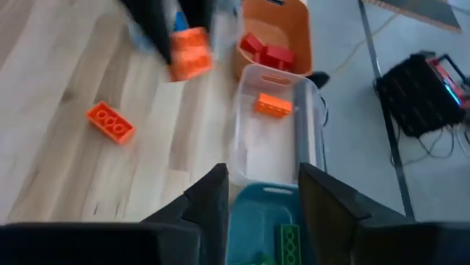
The teal bin @ (266,207) doesn't move. Which way, right or left, does the orange block @ (105,118) need to travel in the image to reach it?
Options: left | right

right

To bring the orange block @ (105,118) to the orange bin @ (276,19), should the robot move it toward the left or the right side of the image?
Options: right | left

right

Is the orange block @ (105,118) narrow enough for gripper fingers that max out at 2 centimeters?
Options: No | Yes

No

